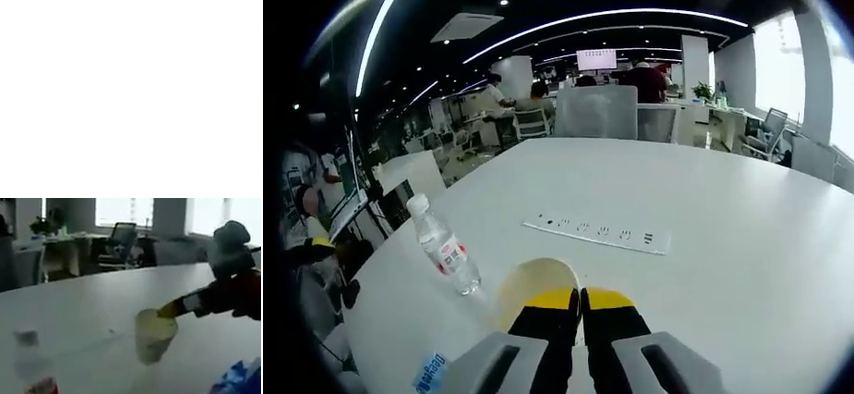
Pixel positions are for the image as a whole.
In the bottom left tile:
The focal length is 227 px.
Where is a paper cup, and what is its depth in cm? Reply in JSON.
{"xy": [155, 333], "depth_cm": 36.0}
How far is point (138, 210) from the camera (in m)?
3.529
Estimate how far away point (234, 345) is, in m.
0.551
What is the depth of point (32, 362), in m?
0.258
